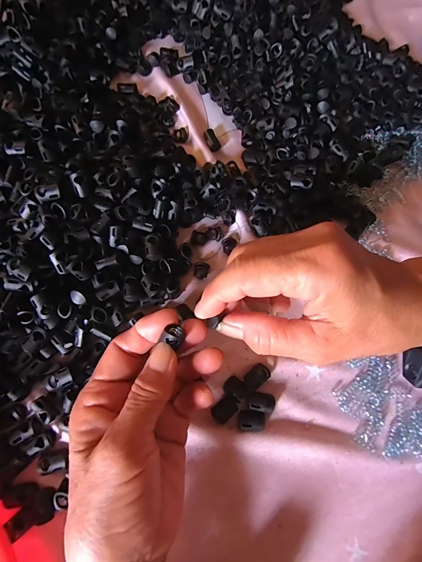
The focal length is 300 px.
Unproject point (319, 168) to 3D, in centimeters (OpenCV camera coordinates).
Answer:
(10.1, -10.5, 28.1)

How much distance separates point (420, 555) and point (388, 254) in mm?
222

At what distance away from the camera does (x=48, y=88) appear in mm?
273

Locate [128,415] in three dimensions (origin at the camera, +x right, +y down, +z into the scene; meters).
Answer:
(-0.044, 0.073, 0.164)

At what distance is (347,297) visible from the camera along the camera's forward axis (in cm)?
15.1

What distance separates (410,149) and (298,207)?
134mm

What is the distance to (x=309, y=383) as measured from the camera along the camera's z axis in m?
0.24

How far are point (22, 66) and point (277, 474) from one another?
416 millimetres

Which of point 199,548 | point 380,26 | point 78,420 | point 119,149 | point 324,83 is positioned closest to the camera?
point 78,420

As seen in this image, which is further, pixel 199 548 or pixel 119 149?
pixel 119 149

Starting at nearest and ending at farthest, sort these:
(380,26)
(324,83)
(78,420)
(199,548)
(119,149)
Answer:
(78,420) → (199,548) → (119,149) → (324,83) → (380,26)

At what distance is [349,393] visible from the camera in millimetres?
241

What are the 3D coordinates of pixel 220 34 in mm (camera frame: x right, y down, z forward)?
(10, -259, 318)

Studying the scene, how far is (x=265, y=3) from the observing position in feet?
0.97

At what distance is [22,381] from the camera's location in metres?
0.23

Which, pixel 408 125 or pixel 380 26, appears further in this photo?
pixel 380 26

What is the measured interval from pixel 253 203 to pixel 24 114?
0.706 ft

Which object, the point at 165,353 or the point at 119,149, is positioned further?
the point at 119,149

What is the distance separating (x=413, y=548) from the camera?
0.689 feet

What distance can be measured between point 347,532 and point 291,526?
0.04 metres

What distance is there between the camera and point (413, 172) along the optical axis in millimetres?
295

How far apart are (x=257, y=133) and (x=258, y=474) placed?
298 mm

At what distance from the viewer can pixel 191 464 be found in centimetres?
22.6
